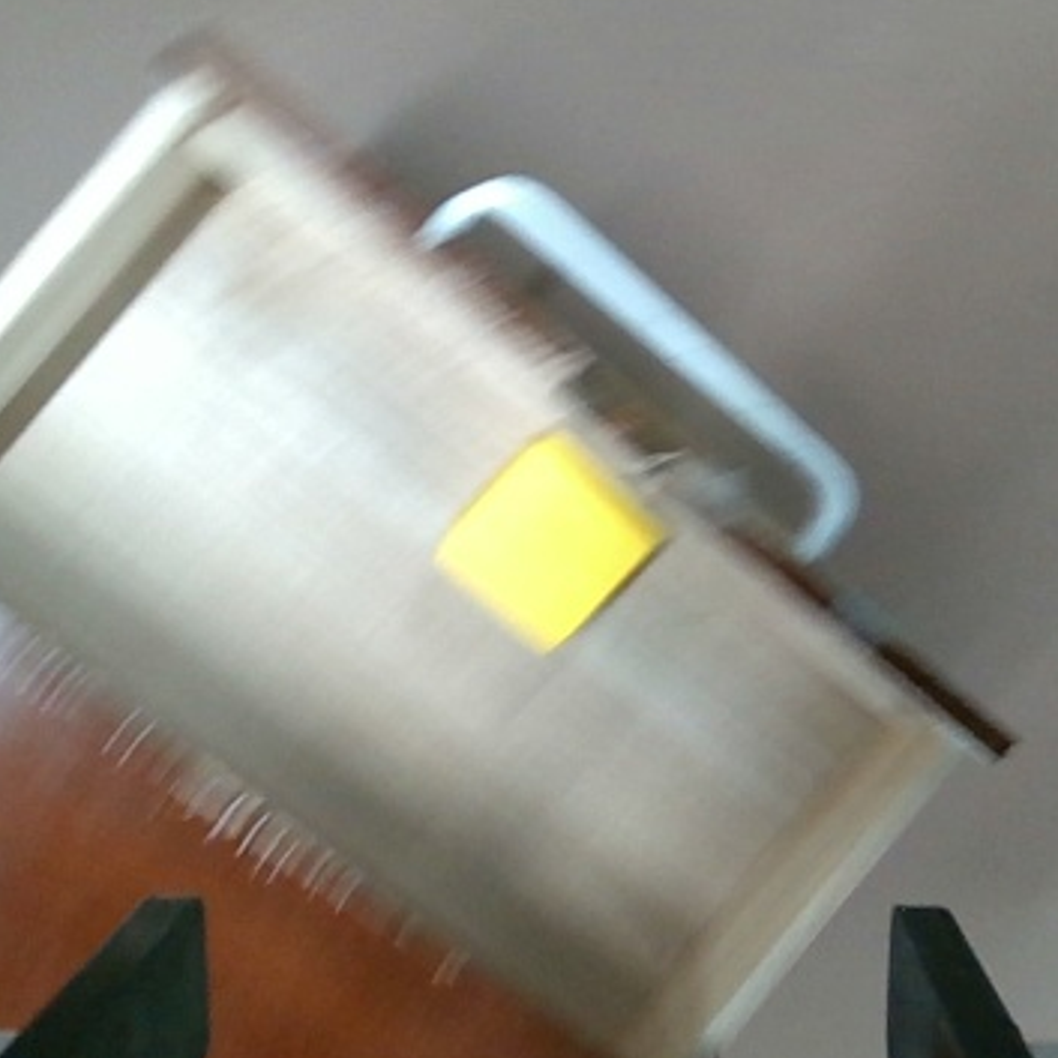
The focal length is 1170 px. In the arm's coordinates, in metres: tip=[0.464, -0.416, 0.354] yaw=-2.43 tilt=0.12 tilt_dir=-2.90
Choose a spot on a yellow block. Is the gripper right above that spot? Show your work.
Yellow block: pixel (543, 546)
Where the gripper would land: (521, 588)
Gap right in the picture ~ 0.007 m
Gap up in the picture ~ 0.015 m
Picture right, in the arm's axes = (cos(yaw), sin(yaw)) = (cos(-2.43), sin(-2.43)) = (-0.757, -0.653)
Picture up, in the arm's axes = (-sin(yaw), cos(yaw)) = (0.653, -0.757)
Move = gap right * picture right + gap up * picture up = 0.007 * (-0.757, -0.653) + 0.015 * (0.653, -0.757) = (0.004, -0.016) m
New position = tip + move = (0.464, -0.416) + (0.004, -0.016) = (0.468, -0.432) m
Distance to move = sqrt(0.004**2 + (-0.016)**2) = 0.016 m
Lined up (within 0.02 m)? 0.016 < 0.02, so yes
